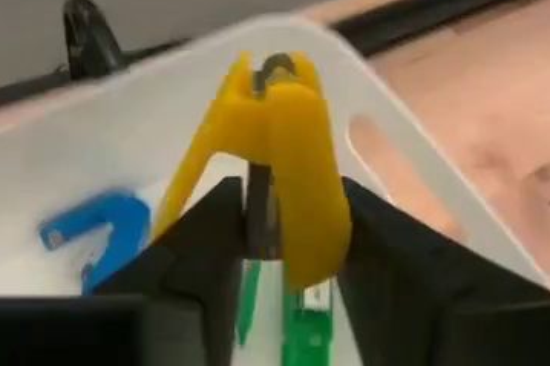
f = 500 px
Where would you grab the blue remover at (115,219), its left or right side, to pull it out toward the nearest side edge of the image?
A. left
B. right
A
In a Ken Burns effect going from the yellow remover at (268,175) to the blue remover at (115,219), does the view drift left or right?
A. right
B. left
B
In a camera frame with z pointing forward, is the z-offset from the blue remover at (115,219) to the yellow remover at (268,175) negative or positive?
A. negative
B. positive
A
